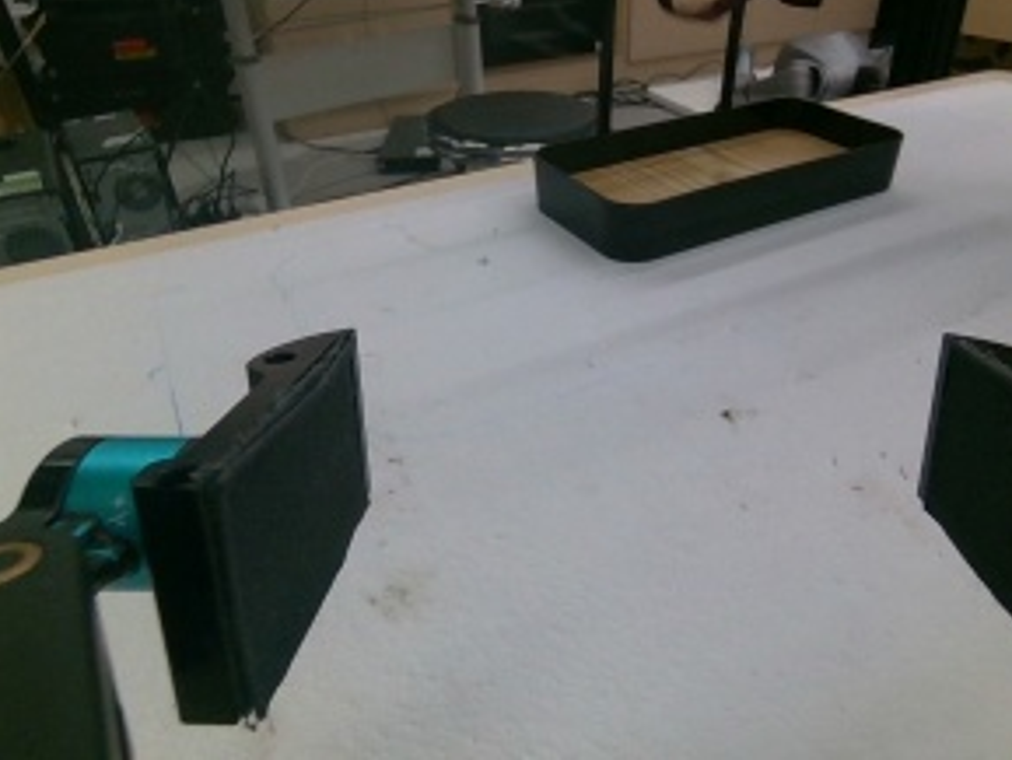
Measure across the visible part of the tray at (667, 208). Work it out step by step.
Real size ≈ 20.1 cm
Edge pixels: (545, 213), (898, 141)
Size in the image = √((898 - 545)² + (213 - 141)²) = 360 px
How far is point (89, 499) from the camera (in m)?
0.07
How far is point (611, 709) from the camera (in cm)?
18.0
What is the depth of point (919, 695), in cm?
18.1
